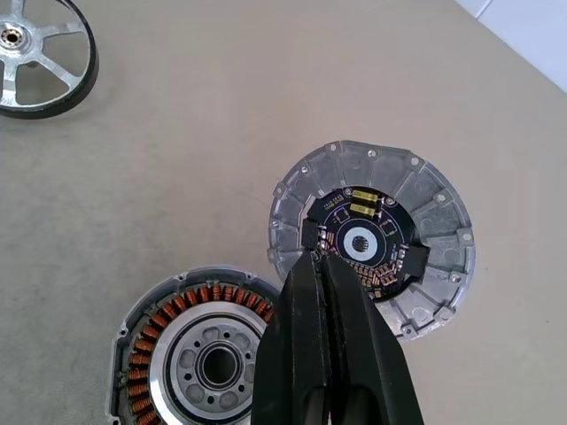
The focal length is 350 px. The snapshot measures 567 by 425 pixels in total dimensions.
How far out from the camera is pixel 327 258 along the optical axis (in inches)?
3.46

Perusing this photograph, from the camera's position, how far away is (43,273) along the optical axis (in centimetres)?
16.4

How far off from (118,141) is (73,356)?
12.9cm

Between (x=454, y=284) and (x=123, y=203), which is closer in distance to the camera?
(x=454, y=284)

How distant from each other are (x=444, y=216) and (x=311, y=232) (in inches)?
2.05

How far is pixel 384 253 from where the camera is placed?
0.443 feet

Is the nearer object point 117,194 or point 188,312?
point 188,312

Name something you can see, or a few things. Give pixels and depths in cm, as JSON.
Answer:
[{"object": "raised lid", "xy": [371, 236], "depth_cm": 13.6}]

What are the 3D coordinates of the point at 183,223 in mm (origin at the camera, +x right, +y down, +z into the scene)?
(-56, 9, 204)

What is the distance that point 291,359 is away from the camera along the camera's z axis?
2.45 inches

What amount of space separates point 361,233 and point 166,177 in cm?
13.3

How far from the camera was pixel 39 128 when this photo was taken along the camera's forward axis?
205 mm

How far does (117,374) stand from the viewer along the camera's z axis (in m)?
0.132

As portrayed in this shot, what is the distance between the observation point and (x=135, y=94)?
24.4 centimetres

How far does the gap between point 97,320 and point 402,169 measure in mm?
150

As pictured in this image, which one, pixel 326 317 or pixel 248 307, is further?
pixel 248 307

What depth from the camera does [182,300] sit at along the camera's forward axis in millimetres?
154

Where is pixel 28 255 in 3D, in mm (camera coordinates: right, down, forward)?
(-121, 23, 166)
